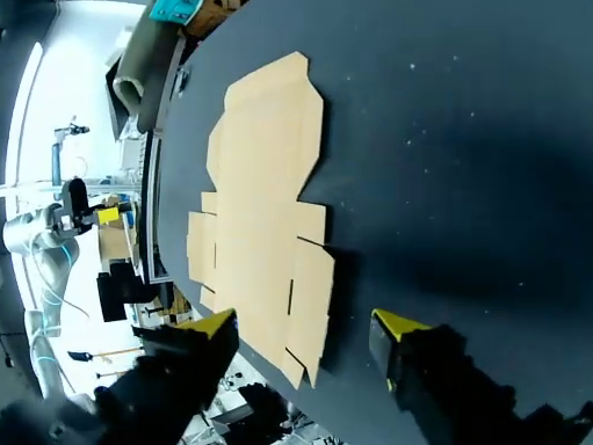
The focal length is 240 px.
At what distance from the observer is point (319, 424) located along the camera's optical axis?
24.1 cm

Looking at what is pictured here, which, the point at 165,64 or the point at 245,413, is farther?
the point at 165,64

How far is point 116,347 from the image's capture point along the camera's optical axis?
2.380 m

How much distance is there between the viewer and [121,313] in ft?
7.668

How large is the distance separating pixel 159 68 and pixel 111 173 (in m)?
1.578

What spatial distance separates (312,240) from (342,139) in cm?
10.1

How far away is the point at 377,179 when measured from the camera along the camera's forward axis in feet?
0.617

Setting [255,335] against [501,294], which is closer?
[501,294]

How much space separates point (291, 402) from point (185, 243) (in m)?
0.409

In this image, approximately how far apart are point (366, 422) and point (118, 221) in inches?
79.30

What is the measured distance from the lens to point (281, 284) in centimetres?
27.8

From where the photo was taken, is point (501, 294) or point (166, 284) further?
point (166, 284)

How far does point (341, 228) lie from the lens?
21.6cm

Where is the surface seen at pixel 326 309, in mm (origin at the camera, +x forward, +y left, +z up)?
(224, -29, -85)

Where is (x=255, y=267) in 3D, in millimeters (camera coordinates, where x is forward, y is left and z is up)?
(315, 54, -59)

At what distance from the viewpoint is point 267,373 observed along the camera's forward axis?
0.314 meters

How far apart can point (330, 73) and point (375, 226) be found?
0.162m

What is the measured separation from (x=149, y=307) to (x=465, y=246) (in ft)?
10.503

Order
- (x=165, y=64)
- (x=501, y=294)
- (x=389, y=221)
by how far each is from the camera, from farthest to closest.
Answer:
1. (x=165, y=64)
2. (x=389, y=221)
3. (x=501, y=294)

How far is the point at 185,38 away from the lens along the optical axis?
4.996 ft

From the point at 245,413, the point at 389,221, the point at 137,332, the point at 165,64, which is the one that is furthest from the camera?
the point at 165,64

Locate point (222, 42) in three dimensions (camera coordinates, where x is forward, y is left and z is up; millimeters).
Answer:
(415, 168, 401)

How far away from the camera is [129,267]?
7.050ft
